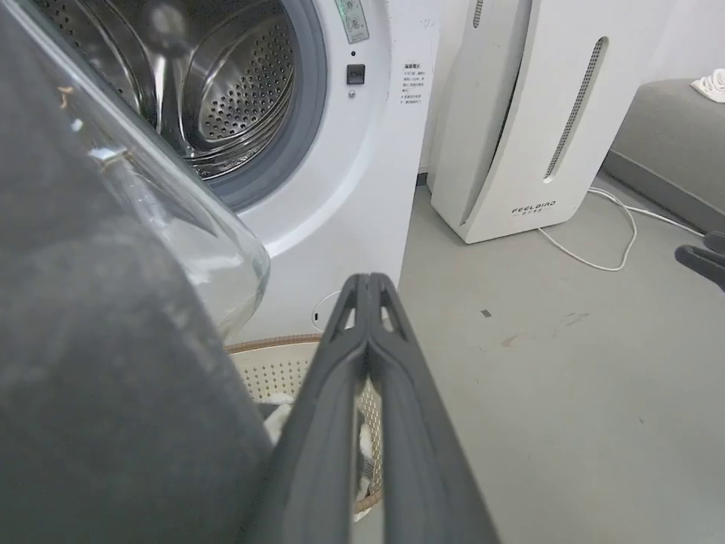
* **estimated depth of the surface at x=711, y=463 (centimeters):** 57.5
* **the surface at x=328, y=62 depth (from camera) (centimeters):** 41.1
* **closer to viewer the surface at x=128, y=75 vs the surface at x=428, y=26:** surface at x=428, y=26
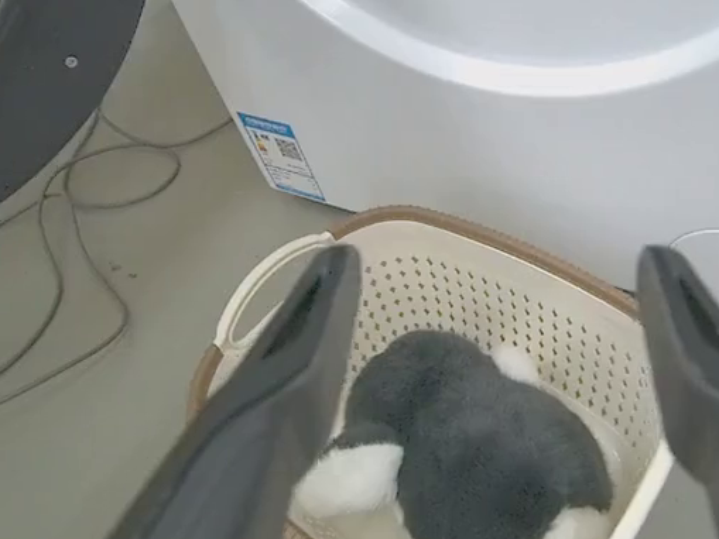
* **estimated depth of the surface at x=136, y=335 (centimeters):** 76.1
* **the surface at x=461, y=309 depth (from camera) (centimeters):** 59.2
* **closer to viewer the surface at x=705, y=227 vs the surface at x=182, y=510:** surface at x=182, y=510
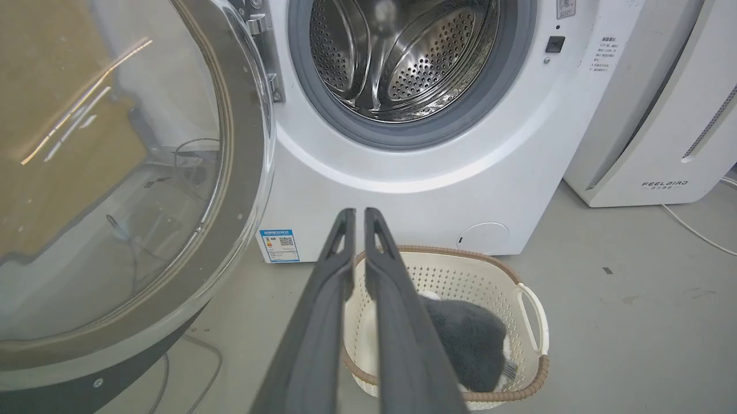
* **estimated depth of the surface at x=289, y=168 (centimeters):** 49.2
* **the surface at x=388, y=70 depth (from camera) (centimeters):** 75.9
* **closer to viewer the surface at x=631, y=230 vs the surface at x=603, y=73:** surface at x=603, y=73
